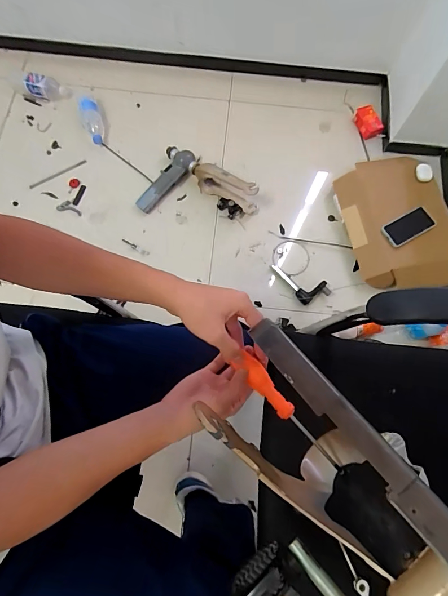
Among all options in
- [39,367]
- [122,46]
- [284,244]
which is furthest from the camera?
[122,46]

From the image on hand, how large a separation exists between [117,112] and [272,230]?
737mm

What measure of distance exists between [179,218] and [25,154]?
590 mm

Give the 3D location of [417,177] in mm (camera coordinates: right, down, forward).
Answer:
(621, -385, 1123)

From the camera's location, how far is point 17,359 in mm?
465

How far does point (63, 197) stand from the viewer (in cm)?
117.2

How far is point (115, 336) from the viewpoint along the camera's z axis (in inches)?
21.28

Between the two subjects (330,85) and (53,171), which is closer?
(53,171)

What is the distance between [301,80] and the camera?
134.3 centimetres

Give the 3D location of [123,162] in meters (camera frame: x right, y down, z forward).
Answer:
(-0.352, -0.477, 1.234)

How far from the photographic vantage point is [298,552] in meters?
0.338

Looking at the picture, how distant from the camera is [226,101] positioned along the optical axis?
51.63 inches

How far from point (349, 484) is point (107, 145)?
125.5cm

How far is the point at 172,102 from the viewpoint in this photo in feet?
4.327

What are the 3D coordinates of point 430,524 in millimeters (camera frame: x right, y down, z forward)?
(155, 170, 262)

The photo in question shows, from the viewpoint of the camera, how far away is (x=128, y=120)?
1309 mm

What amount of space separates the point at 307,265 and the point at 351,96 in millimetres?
749

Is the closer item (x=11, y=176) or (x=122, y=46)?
(x=11, y=176)

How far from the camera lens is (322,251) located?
1.150m

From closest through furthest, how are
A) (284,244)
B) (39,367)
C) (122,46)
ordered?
(39,367) → (284,244) → (122,46)

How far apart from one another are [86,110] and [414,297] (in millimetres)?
1225

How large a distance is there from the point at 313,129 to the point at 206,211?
53.7 centimetres

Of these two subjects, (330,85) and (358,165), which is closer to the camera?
(358,165)
